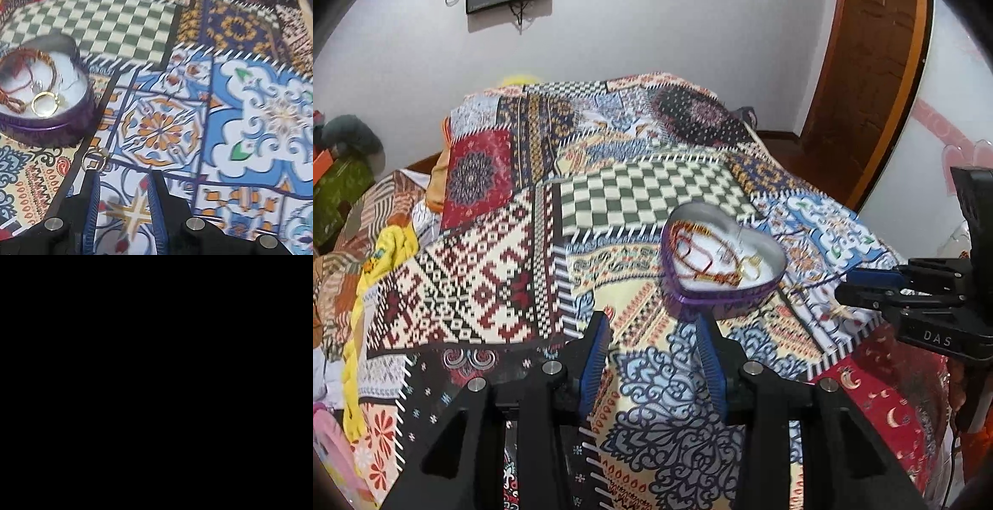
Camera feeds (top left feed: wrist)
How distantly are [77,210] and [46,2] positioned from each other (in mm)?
278

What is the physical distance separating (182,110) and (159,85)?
0.03 meters

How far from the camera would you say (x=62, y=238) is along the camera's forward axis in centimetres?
7.0

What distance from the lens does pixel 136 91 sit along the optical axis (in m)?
0.20

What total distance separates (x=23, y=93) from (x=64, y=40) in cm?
6.3

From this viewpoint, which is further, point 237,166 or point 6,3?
point 6,3

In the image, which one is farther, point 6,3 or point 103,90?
point 6,3

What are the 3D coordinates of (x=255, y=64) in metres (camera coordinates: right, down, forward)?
(0.099, -0.059, 0.218)

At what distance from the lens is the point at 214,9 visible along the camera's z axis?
0.873ft

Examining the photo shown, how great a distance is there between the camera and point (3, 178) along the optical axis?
14.6 centimetres

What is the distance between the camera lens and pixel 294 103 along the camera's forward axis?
193mm

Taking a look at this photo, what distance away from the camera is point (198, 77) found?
211 millimetres

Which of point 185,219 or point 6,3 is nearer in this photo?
point 185,219

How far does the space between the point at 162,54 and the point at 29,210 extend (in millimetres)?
180

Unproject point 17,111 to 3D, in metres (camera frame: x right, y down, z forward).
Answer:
(-0.102, -0.011, 0.158)

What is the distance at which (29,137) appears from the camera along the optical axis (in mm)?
160

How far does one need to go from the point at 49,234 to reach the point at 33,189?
0.09 metres

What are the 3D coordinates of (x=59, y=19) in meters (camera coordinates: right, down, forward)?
(-0.110, -0.126, 0.246)

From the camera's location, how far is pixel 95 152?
0.560ft

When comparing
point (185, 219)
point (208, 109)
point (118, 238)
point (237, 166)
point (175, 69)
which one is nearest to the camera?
point (185, 219)

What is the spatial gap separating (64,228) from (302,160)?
176 mm

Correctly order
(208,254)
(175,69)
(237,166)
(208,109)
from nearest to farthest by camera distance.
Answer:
1. (208,254)
2. (237,166)
3. (208,109)
4. (175,69)

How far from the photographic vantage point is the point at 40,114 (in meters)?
0.16
